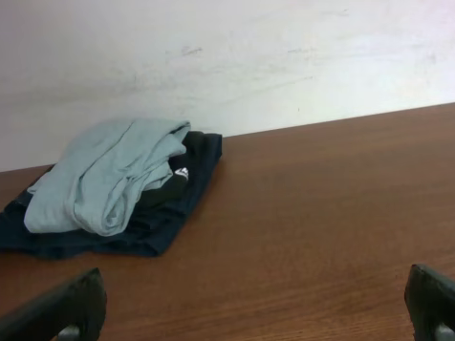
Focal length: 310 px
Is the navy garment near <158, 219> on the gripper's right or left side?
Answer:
left
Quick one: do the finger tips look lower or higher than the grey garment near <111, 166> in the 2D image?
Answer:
lower
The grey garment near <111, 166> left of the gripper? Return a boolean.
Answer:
true
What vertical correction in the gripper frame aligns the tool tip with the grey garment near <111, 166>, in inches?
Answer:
3.6 in down
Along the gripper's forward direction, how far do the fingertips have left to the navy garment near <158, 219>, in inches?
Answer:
~9.3 in
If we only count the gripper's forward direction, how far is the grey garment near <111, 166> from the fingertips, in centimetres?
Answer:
~28.1 cm
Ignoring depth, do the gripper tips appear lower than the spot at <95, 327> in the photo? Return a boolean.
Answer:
false
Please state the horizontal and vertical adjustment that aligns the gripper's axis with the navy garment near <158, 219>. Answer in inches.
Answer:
4.7 in left, 5.6 in down
